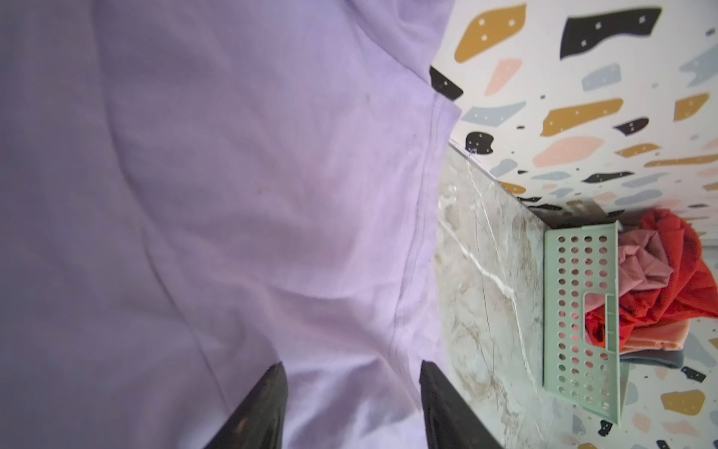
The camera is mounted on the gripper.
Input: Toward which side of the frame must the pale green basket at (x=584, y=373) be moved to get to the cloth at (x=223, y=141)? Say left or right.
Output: left
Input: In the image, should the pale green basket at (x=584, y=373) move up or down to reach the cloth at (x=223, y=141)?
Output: up
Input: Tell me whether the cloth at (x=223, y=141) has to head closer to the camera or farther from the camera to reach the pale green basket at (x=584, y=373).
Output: farther
